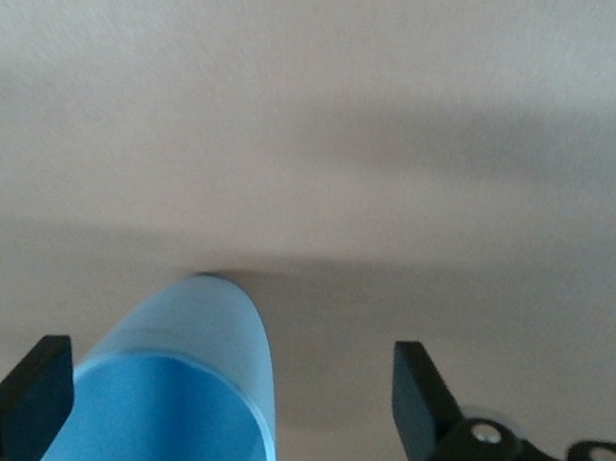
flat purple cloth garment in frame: Nope
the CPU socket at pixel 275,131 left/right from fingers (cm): No CPU socket in this image
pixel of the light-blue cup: 183,399
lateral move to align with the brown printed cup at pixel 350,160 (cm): No brown printed cup visible
